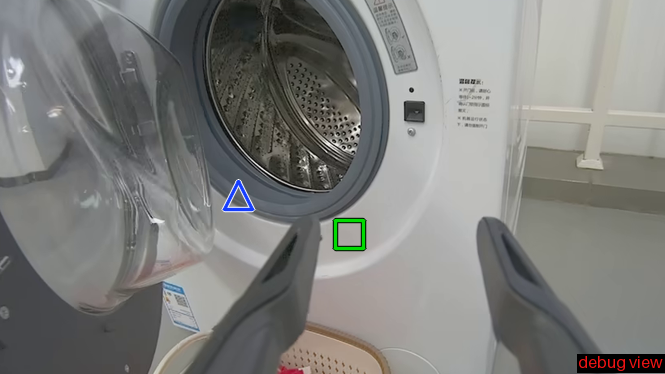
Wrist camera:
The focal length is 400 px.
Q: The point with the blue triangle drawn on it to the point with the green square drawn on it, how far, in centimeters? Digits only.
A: 18.1
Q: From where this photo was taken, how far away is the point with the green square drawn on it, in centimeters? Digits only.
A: 52.9
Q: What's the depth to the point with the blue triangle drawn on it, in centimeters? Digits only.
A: 60.3
